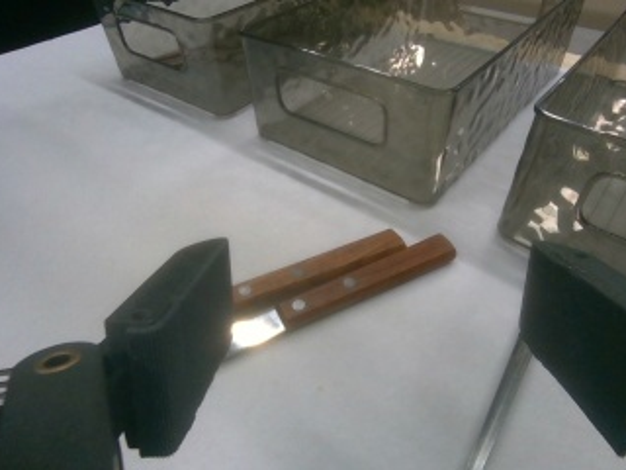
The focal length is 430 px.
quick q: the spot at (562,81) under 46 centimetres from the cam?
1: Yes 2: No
1
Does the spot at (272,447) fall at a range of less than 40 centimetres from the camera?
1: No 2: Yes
2
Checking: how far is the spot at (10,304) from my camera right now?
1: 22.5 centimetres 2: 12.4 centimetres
1
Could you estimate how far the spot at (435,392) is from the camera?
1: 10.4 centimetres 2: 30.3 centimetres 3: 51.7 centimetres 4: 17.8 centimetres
4
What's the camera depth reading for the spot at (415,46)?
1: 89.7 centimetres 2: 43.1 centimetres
2
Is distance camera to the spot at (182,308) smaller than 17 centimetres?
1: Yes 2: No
1
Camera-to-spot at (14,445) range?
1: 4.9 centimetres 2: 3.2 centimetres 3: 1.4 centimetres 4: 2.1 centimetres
1
